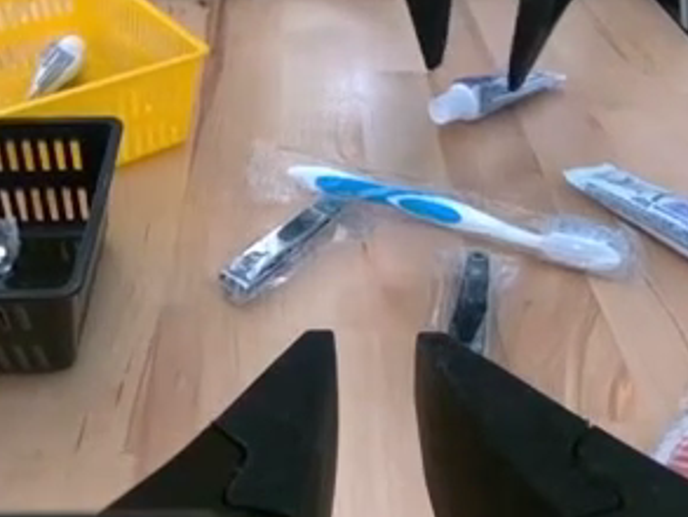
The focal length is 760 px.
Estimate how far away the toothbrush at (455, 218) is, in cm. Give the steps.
True size ≈ 15.3 cm
Edges: (300, 185), (626, 255)
Apparent size = √((626 − 300)² + (255 − 185)²) = 333 px
Depth = focal length × true size / apparent size = 760 × 15.3 / 333 = 34.9 cm
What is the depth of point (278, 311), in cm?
31.2
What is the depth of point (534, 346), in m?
0.30
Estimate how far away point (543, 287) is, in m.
0.33
